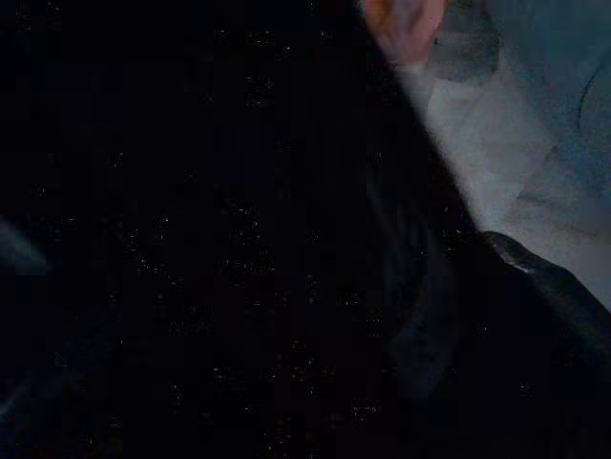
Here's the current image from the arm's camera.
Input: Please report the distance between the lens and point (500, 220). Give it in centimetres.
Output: ~78.4cm
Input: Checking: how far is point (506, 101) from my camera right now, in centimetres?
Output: ~93.6cm
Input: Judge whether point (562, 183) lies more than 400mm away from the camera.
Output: yes
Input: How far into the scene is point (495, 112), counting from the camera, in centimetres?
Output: ~93.2cm
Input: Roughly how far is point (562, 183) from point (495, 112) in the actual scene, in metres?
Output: ~0.256m
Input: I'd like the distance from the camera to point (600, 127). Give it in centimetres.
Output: ~42.9cm
